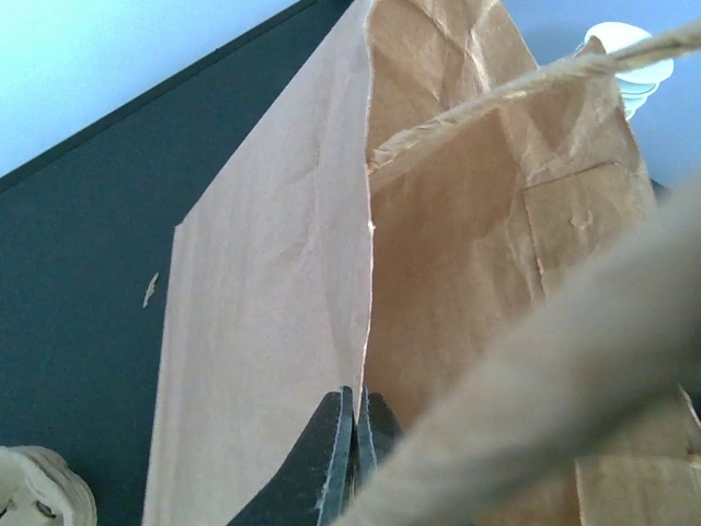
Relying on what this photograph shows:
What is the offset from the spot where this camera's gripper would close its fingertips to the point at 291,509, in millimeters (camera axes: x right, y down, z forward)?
(-8, -4, -45)

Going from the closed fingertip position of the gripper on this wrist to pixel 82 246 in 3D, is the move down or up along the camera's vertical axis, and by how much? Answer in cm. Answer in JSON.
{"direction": "up", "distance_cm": 5.5}

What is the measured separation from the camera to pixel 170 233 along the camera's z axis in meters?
0.48

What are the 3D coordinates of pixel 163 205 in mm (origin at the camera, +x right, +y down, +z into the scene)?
(-220, -71, 501)

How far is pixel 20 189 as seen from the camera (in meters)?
0.50

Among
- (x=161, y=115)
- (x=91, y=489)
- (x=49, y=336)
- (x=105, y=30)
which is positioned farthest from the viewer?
(x=161, y=115)

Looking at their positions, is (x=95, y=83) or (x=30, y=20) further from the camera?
(x=95, y=83)

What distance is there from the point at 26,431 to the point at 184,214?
25.8 cm

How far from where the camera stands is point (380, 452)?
0.06 meters

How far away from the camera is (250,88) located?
599 millimetres

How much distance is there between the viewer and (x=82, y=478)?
37.1cm

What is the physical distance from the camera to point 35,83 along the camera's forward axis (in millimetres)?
478

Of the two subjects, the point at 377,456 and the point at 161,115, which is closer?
the point at 377,456

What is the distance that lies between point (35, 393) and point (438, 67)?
0.46 meters

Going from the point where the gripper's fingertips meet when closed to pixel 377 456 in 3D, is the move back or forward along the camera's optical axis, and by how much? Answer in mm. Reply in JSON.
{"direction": "back", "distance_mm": 33}

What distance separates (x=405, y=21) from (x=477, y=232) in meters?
0.07

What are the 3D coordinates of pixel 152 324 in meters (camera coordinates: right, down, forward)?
(-0.204, 0.060, 0.438)

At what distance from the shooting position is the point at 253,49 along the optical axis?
63.6cm

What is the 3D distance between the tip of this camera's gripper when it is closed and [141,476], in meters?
0.37

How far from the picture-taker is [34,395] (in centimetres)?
39.8

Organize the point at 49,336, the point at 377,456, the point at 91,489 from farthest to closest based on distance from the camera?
the point at 49,336 → the point at 91,489 → the point at 377,456

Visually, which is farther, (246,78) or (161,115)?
(246,78)

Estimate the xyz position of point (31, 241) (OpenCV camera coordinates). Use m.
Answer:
(-0.353, -0.027, 0.467)

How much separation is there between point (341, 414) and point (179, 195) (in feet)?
1.61

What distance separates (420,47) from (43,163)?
562 mm

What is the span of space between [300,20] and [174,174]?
0.35 m

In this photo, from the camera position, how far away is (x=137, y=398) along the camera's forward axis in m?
0.40
